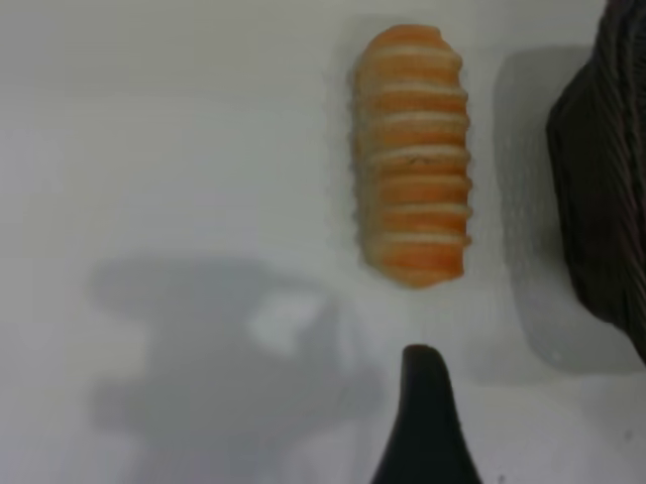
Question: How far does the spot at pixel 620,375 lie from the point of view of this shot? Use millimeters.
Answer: Approximately 389 mm.

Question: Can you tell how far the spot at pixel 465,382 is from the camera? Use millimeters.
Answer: Approximately 367 mm.

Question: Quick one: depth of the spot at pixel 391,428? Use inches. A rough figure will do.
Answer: Depth: 14 in.

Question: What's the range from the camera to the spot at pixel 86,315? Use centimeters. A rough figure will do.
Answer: Roughly 33 cm.

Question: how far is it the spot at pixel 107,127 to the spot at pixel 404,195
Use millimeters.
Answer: I'd say 168 mm.

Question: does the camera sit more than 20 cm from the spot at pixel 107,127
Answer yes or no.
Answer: Yes.

